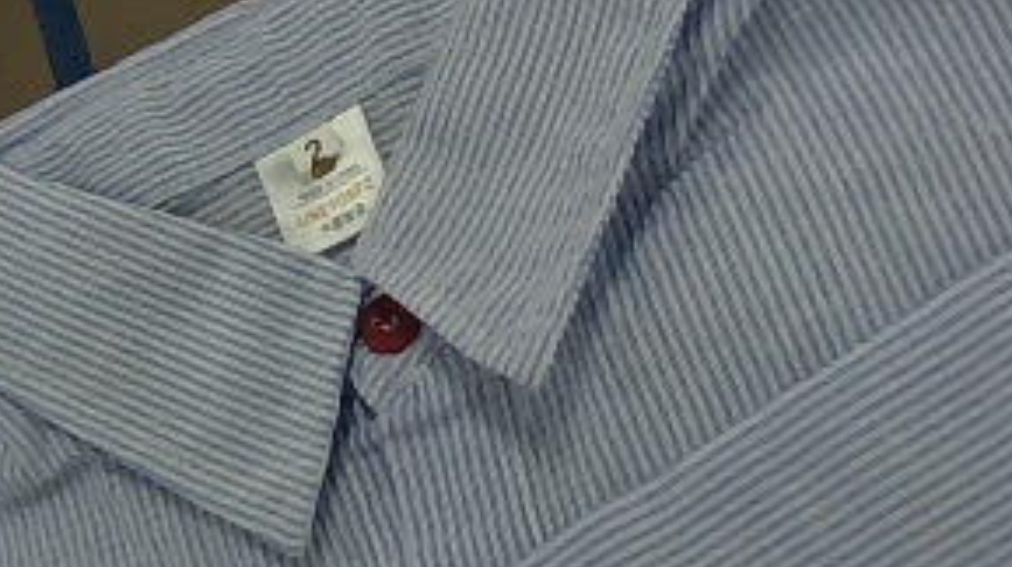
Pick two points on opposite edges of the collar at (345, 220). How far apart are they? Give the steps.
Real size ≈ 15.0 cm
Edges: (30, 404), (677, 27)
Apparent size = √((677 − 30)² + (404 − 27)²) = 749 px
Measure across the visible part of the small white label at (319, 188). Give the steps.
Real size ≈ 2.5 cm
Edges: (273, 212), (380, 159)
Apparent size = √((380 − 273)² + (212 − 159)²) = 119 px
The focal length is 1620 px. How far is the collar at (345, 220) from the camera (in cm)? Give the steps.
Depth = focal length × real size / apparent size = 1620 × 15.0 / 749 = 32.4 cm
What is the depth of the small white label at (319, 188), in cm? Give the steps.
Depth = focal length × real size / apparent size = 1620 × 2.5 / 119 = 34.0 cm
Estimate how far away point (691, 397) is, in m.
0.283
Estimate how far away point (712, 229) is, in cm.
28.6
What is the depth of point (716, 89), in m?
0.301
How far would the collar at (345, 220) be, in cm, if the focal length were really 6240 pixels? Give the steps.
Depth = focal length × real size / apparent size = 6240 × 15.0 / 749 = 125.0 cm
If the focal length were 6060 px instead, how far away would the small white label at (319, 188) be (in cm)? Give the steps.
Depth = focal length × real size / apparent size = 6060 × 2.5 / 119 = 127.3 cm
